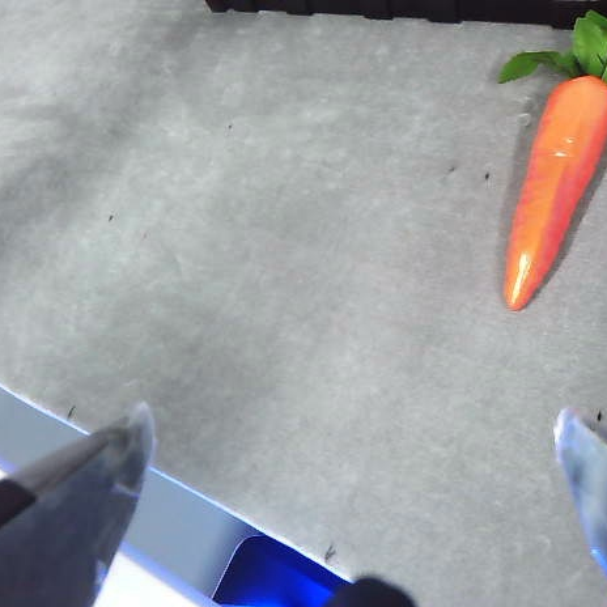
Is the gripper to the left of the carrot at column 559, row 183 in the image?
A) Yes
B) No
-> A) Yes
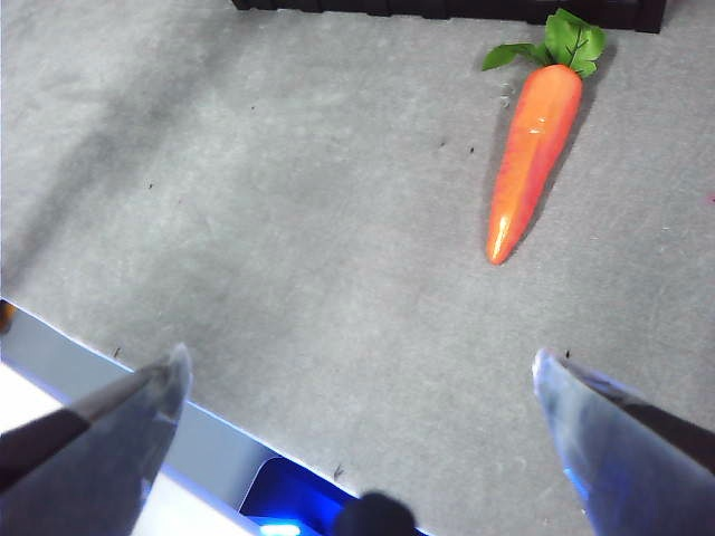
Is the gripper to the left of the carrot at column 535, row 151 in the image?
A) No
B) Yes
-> B) Yes
